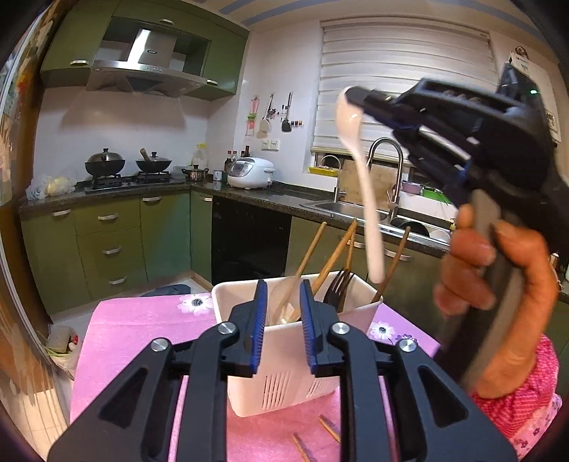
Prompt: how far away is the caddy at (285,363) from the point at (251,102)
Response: 2.0 m

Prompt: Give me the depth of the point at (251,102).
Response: 1.7 m

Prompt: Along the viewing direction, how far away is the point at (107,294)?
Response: 1.1 m

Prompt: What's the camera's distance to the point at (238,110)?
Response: 1.7 m

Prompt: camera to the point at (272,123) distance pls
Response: 1.6 m

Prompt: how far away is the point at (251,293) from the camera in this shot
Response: 0.2 m

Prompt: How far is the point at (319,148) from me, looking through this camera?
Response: 1.5 m

